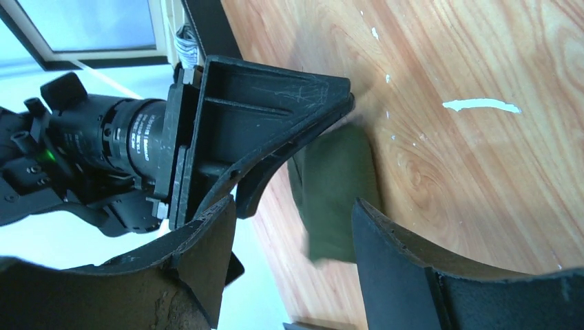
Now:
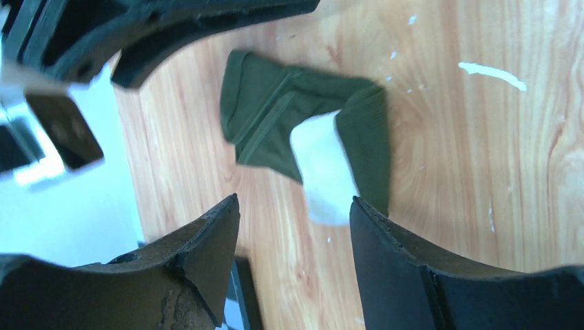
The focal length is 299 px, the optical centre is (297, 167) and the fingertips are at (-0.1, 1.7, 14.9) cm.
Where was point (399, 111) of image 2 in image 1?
[414, 166]
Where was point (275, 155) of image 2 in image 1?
[334, 244]
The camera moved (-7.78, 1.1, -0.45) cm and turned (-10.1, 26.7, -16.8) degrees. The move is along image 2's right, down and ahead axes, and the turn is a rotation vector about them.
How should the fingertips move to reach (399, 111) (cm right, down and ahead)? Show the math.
Same point in image 1: (414, 166)
Lens distortion: small
Corrected for the turn = (414, 166) rotated by (10.1, -26.7, 16.8) degrees = (274, 127)
Parallax in x = 274 - 399 = -125 px
Pixels from centre = 274 - 297 = -23 px
Depth = (focal length * move right - pixels from centre * move ahead) / parallax = (299 * (-7.78) - (-23) * (-0.45)) / (-125) = (-2326.22 - 10.35) / (-125) = -2336.57 / (-125) = 18.7 cm
Right of the camera = (x - centre x) * depth / focal length = (399 - 297) * 18.7 / 299 = 6.4 cm
Down from the camera = (y - centre y) * depth / focal length = (111 - 167) * 18.7 / 299 = -3.5 cm
From the fingertips = (right, down, depth) - fingertips = (6.4, -3.5, 18.7) - (-0.1, 1.7, 14.9) = (6.5, -5.2, 3.8) cm
Between the fingers? no
